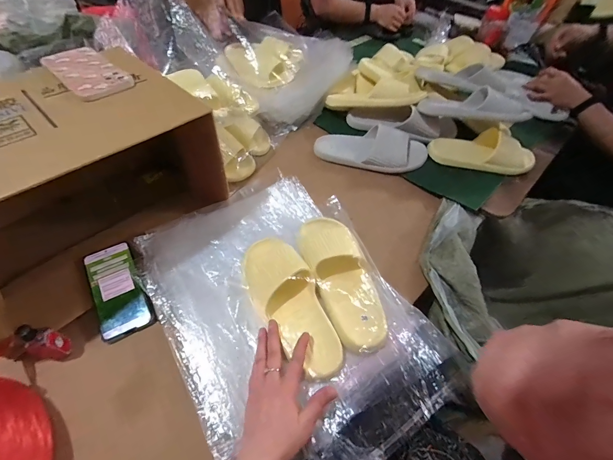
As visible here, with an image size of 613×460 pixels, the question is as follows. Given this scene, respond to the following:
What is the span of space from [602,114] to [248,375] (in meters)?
1.208

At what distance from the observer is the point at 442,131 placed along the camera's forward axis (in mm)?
874

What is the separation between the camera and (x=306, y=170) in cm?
74.4

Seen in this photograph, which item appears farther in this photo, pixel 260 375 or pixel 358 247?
pixel 358 247

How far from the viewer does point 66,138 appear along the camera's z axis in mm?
373

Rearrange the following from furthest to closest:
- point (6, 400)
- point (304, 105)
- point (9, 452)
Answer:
point (304, 105)
point (6, 400)
point (9, 452)

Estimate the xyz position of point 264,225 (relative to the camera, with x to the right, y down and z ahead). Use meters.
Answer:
(-0.083, -0.009, 0.587)

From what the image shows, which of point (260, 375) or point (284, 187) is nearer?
point (260, 375)

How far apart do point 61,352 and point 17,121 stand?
0.327m

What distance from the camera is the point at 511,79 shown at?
1.004 m

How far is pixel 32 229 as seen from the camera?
19.88 inches

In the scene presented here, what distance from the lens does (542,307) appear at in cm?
82.6

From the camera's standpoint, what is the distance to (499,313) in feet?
3.136

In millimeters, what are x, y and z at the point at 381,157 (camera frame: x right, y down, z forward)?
(186, -180, 732)

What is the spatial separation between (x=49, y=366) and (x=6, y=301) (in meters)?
0.134

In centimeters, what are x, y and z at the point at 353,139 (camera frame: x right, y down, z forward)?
(11.8, -22.7, 74.4)

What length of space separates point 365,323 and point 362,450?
0.544 ft

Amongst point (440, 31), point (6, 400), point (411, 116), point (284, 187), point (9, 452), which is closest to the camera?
point (9, 452)

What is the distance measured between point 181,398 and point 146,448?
0.066 m

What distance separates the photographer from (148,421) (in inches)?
15.90

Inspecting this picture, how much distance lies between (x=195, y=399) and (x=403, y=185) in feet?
1.921

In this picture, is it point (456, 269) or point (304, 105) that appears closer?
point (456, 269)

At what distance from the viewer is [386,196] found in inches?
26.52
